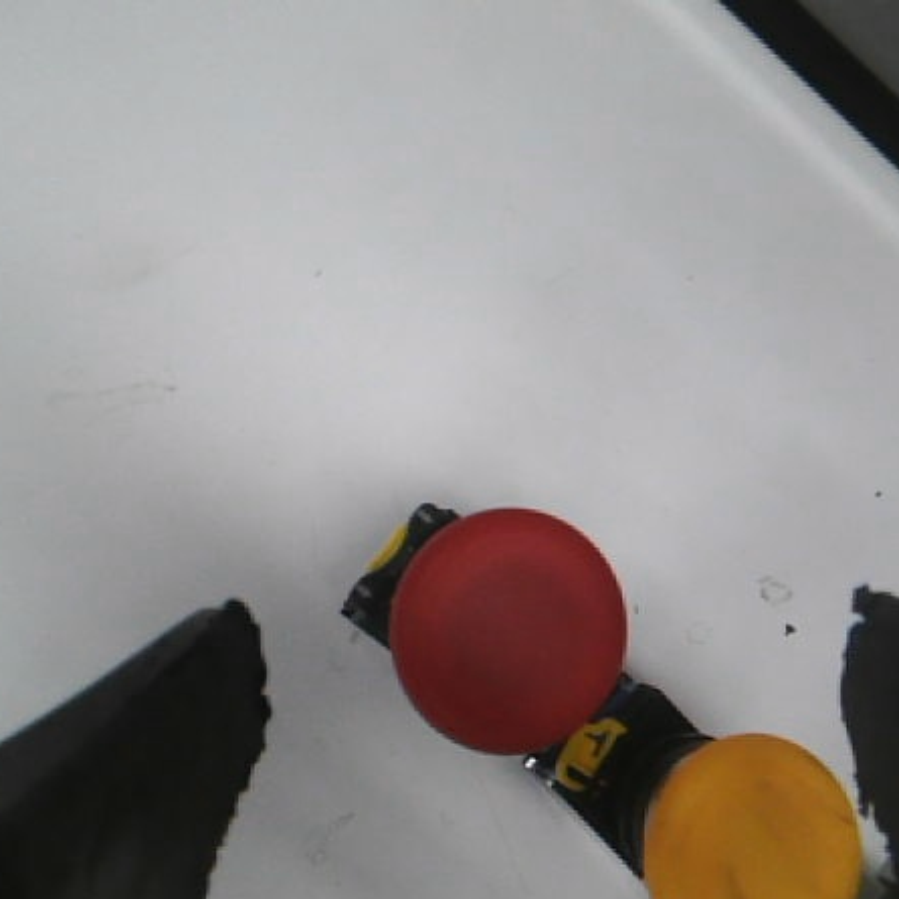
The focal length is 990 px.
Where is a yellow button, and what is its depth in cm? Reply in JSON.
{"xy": [750, 859], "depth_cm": 16.4}
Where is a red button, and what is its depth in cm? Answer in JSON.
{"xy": [508, 617], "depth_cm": 15.9}
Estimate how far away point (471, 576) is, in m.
0.158
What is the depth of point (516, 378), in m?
0.243
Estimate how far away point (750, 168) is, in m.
0.270
